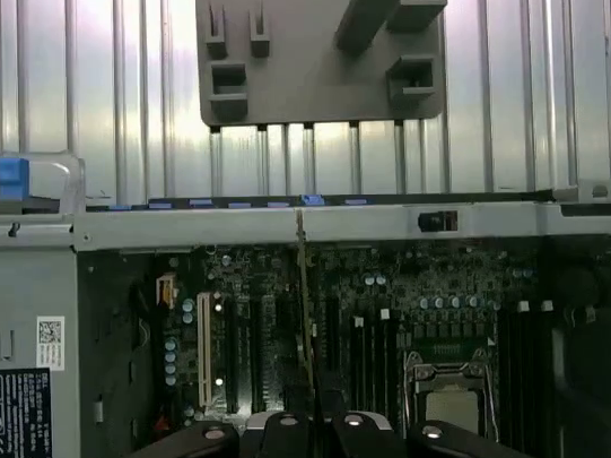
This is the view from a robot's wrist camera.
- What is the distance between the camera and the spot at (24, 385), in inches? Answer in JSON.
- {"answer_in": 8.0}
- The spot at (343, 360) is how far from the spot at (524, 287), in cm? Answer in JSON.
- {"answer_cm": 16.4}
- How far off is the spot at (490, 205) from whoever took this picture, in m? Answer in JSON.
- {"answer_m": 0.222}
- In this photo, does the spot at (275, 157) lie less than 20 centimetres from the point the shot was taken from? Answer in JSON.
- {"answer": false}
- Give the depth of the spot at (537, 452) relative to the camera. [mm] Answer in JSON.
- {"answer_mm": 382}
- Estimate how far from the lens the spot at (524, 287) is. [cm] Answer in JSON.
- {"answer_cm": 38.2}
